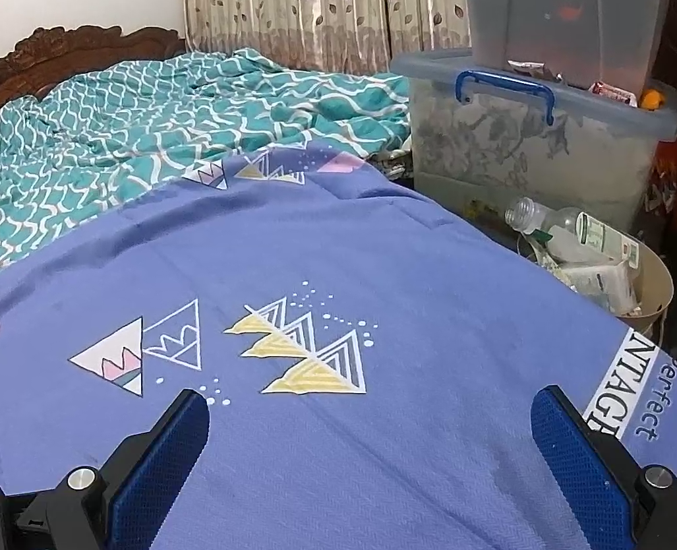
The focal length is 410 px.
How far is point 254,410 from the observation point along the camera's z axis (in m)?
0.28

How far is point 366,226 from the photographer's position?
481 mm

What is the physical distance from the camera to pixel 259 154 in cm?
63.4

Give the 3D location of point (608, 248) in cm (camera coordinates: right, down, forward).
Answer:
(32.9, -3.4, 41.7)

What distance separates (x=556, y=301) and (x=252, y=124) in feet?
2.63

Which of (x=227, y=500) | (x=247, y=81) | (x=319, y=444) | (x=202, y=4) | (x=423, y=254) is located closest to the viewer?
(x=227, y=500)

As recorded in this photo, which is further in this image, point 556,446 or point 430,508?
point 430,508

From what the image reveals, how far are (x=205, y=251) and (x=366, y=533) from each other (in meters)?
0.37

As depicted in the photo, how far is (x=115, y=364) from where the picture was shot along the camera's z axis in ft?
1.07

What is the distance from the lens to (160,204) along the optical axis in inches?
22.28

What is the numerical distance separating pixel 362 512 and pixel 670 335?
0.70m

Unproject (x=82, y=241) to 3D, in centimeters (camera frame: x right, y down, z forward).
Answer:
(-37.2, -5.1, 50.1)

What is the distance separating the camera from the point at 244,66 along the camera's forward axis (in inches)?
57.35

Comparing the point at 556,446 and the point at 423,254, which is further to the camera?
the point at 423,254

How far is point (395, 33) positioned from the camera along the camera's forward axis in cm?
126.0

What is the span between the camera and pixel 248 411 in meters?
0.28

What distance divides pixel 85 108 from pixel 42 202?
1.02 meters

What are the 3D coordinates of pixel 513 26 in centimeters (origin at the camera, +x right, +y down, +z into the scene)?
(26.2, -39.0, 50.1)

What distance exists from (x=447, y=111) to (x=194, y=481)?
0.60m

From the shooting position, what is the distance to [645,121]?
381 mm

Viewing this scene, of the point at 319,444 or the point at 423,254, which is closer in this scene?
the point at 319,444

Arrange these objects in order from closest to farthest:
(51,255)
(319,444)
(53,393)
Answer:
(319,444) < (53,393) < (51,255)

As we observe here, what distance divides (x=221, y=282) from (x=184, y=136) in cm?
70.7
